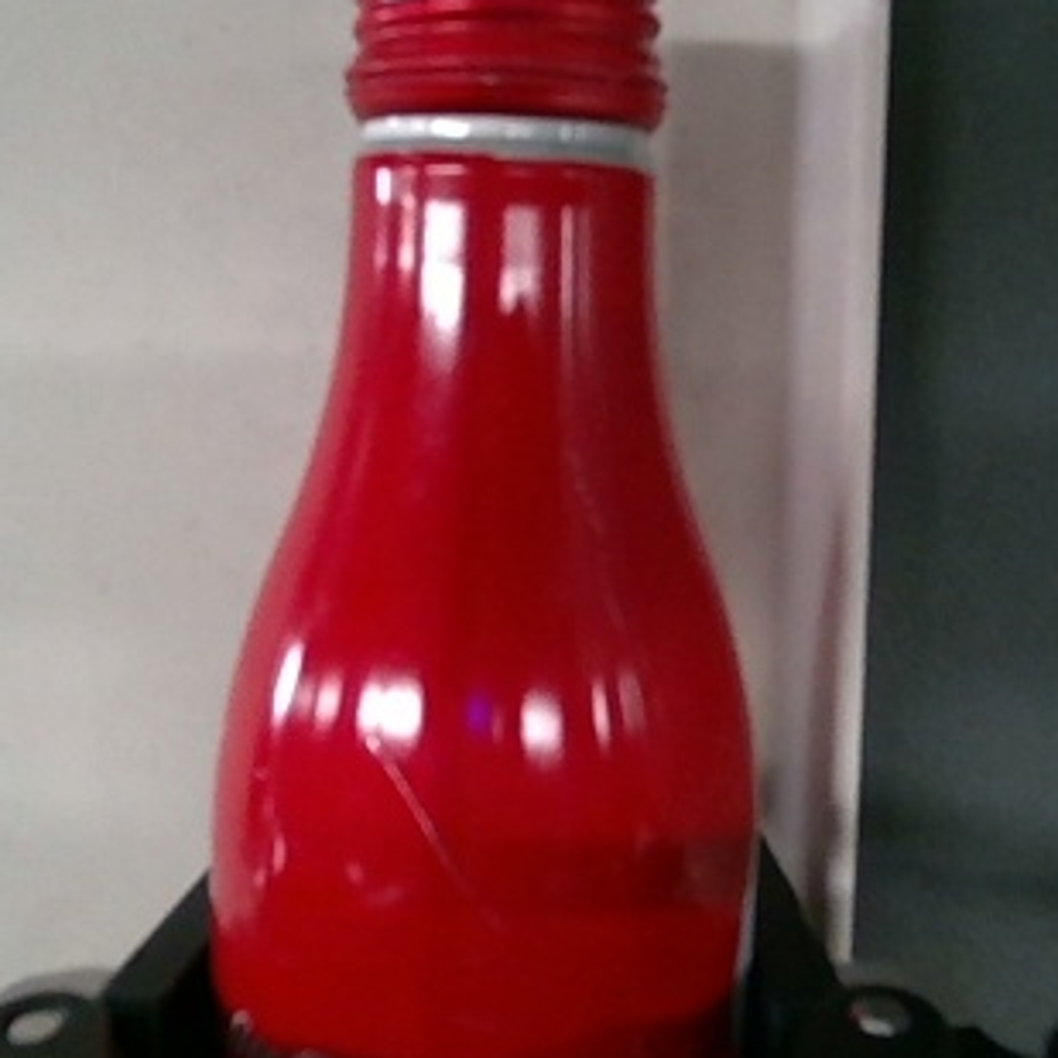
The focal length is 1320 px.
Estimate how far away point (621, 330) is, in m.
0.112
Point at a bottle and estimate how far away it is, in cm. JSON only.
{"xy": [484, 813], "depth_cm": 10.2}
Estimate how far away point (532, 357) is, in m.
0.108
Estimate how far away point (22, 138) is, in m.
0.169
